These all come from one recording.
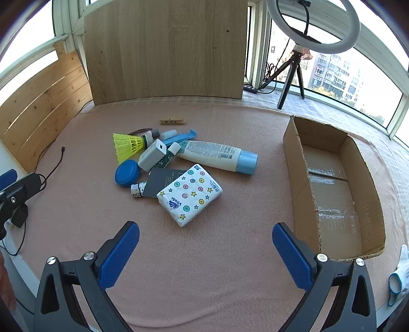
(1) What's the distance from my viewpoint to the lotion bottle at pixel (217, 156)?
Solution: approx. 22.7 cm
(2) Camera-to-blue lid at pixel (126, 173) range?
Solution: approx. 22.6 cm
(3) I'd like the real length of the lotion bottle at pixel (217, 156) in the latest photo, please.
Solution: approx. 12.1 cm
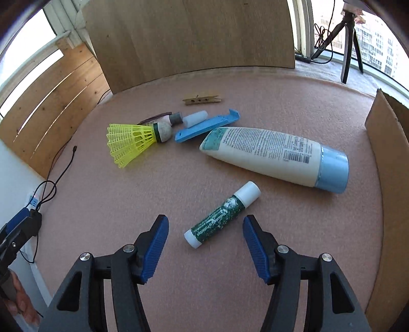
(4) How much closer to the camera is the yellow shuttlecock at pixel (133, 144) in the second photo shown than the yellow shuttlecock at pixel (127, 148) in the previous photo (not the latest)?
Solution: 7.8 cm
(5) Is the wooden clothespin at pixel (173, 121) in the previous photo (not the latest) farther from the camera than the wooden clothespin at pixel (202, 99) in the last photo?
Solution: yes
